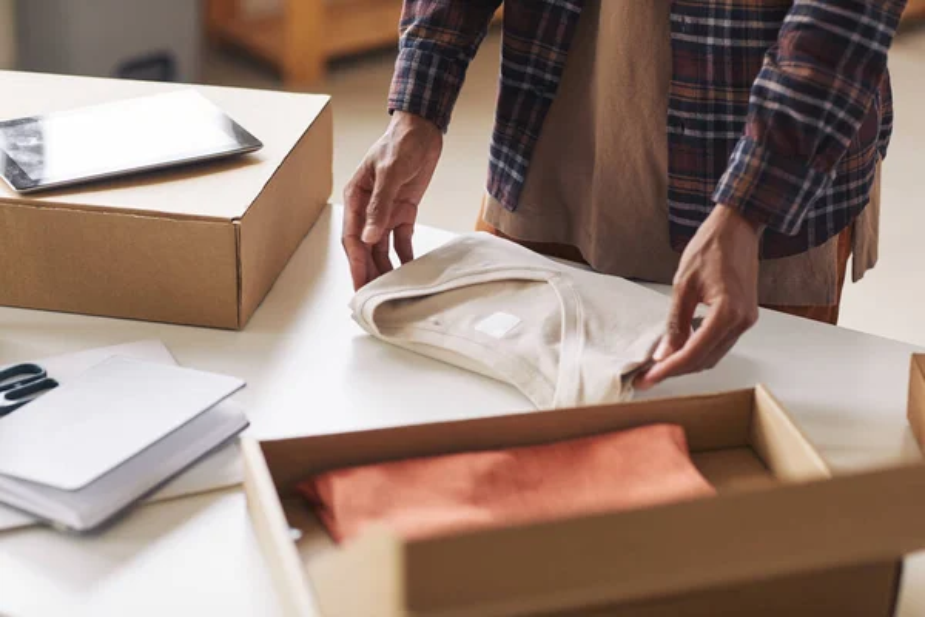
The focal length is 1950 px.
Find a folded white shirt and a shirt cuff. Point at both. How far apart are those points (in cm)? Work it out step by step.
Folded white shirt: pixel (518, 320), depth ≈ 184.7 cm
Shirt cuff: pixel (770, 187), depth ≈ 181.8 cm
Difference in the image plane ≈ 26.5 cm
Depth difference = 184.7 - 181.8 = 2.9 cm
Straight-line distance = sqrt(difference in the image plane^2 + depth difference^2) = sqrt(26.5^2 + 2.9^2) = 26.7 cm
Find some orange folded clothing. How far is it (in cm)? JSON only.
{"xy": [509, 486], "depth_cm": 158.9}
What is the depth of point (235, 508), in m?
1.662
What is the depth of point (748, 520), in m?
1.380
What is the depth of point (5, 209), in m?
1.925
